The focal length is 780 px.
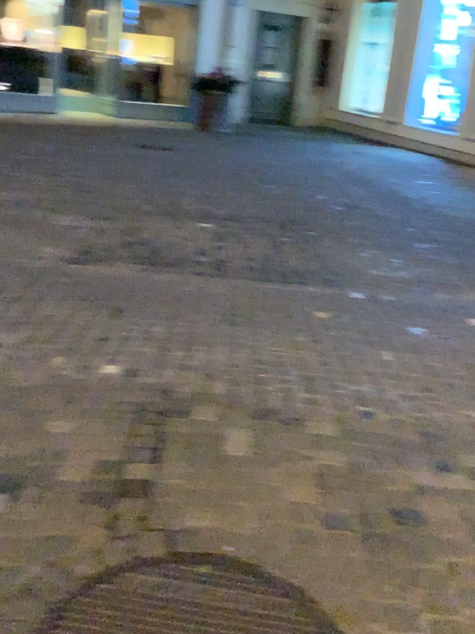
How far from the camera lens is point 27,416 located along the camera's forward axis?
9.22 ft

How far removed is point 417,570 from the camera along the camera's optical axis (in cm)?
218

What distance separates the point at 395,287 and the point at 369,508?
255cm

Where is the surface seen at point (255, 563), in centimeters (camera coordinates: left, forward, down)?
(-5, 217, 66)

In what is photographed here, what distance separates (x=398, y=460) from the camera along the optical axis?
273cm

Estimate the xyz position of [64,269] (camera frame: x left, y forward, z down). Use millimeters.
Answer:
(1005, 4580, -279)

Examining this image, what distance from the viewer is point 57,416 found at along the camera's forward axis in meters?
2.84

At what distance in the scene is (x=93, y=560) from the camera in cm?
214

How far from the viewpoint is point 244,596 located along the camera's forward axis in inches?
80.6

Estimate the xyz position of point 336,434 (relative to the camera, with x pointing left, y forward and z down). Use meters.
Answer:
(-0.36, 2.87, 0.43)

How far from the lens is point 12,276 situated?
434 cm

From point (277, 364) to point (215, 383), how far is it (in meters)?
0.36

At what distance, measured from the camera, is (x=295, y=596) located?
2061mm

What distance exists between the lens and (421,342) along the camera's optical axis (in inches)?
152

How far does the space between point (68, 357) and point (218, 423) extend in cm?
81
